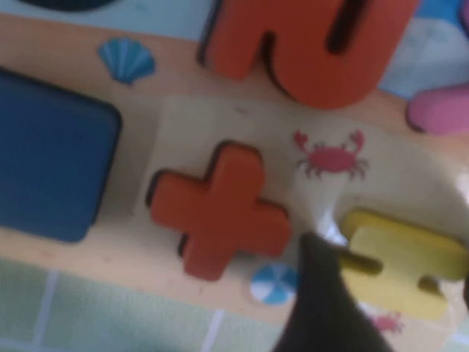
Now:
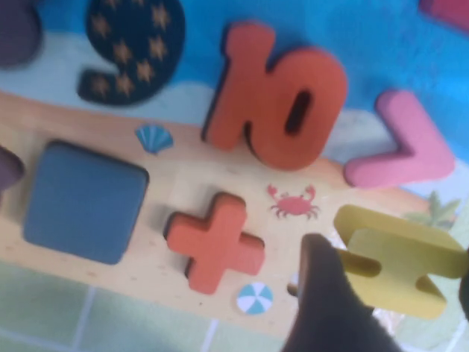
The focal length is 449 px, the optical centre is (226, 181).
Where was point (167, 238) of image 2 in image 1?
[150, 206]
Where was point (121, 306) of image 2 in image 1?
[94, 294]
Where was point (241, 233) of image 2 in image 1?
[256, 200]
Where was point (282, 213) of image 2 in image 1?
[314, 171]
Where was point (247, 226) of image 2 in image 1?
[264, 189]
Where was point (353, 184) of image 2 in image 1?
[419, 129]
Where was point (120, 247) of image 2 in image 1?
[84, 220]
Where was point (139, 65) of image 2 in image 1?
out of view
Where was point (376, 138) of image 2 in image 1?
[460, 60]
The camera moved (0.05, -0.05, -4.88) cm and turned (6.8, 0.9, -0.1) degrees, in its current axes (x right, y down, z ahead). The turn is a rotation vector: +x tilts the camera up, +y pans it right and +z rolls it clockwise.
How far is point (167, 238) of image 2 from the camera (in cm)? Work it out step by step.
Same point in image 1: (150, 206)
Lens distortion: small
Corrected for the turn = (150, 206) rotated by (-6.8, -0.9, 0.1) degrees = (142, 260)
Shift in x = 142 - 167 = -25 px
Pixels from centre = 142 - 226 = -84 px
Depth = (focal length * move right - pixels from centre * move ahead) / shift = (449 * 0.05 - (-84) * (-4.88)) / (-25) = (22.45 - 409.92) / (-25) = -387.47 / (-25) = 15.5 cm
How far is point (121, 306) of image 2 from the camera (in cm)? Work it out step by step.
Same point in image 1: (94, 294)
Lens distortion: small
Corrected for the turn = (94, 294) rotated by (-6.8, -0.9, 0.1) degrees = (81, 353)
Shift in y = 353 - 306 = 47 px
Pixels from centre = 353 - 181 = 172 px
Depth = (focal length * move down - pixels from centre * move ahead) / shift = (449 * (-0.05) - 172 * (-4.88)) / 47 = (-22.45 - (-839.36)) / 47 = 816.91 / 47 = 17.4 cm
